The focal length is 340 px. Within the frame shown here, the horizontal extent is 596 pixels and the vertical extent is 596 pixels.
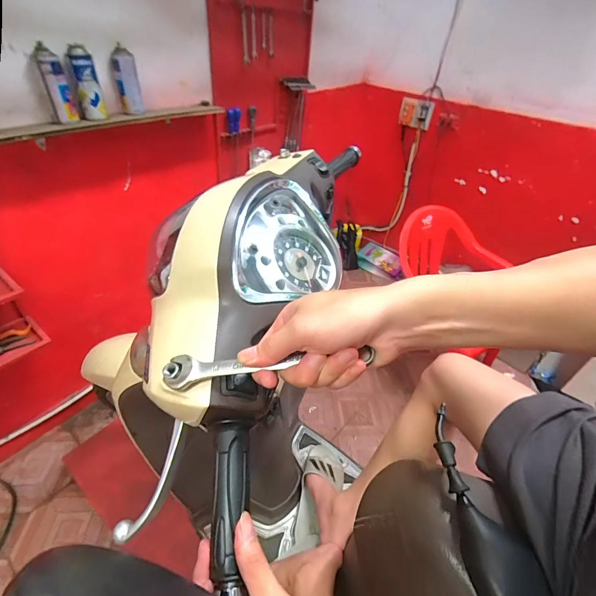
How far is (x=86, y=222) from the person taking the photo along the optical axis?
127.3 cm

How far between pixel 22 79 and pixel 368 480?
1362 millimetres

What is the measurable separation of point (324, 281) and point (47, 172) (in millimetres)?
1124

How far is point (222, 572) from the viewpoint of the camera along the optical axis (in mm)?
252

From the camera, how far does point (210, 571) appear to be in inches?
9.93

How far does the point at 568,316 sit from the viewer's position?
253 mm

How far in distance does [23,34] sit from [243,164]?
92.8cm

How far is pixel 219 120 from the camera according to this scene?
1.44 metres

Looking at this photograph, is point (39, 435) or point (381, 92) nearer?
point (39, 435)

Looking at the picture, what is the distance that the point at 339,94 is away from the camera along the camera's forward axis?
197.5 cm

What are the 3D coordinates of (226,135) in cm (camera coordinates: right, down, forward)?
(-32.0, -73.1, 153.1)

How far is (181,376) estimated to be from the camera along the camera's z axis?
28.8cm

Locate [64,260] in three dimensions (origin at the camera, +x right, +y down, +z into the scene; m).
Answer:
(-0.886, -0.143, 1.289)

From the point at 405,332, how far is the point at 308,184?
31.3cm

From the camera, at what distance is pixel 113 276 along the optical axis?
1.45 meters

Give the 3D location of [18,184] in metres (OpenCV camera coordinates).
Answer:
(-0.867, -0.351, 1.053)

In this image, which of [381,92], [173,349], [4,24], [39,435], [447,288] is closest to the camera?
[447,288]

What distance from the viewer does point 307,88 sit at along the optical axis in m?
1.72

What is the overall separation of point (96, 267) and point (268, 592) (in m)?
1.44

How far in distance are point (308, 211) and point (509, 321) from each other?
0.28 m

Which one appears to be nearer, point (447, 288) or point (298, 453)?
point (447, 288)

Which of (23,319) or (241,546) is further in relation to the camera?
(23,319)

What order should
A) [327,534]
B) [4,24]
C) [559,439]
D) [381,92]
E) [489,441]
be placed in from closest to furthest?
[559,439], [489,441], [327,534], [4,24], [381,92]
